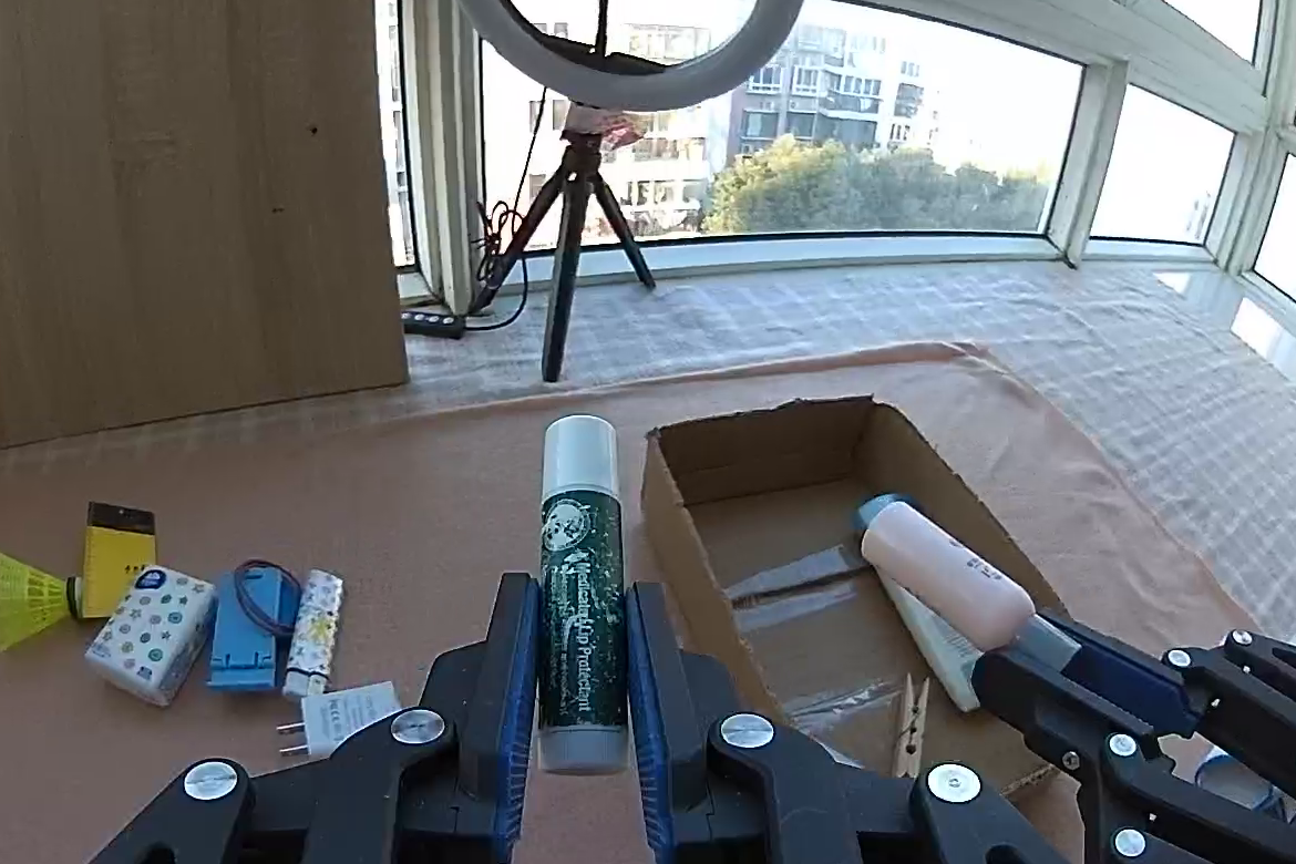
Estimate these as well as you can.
> In the photo, does the clothespin lie right or left of the tissue pack?
(1) left
(2) right
2
> If the tissue pack were slid to the open cardboard box @ (x=667, y=499), which way would it move in the image, down or up?
(1) up
(2) down
1
> Left or right: which way does the yellow card travel to reach the clothespin in this shot?
(1) left
(2) right
2
